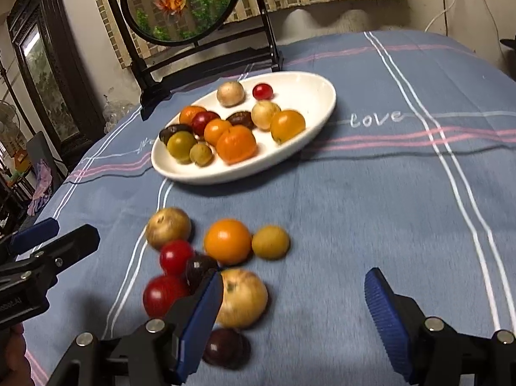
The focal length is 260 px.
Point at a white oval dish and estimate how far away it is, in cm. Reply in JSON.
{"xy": [307, 92], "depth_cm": 35.1}
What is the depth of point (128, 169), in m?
0.362
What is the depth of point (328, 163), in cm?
25.5
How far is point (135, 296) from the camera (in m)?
0.197
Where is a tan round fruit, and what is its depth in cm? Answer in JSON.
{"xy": [271, 240], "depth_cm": 18.6}
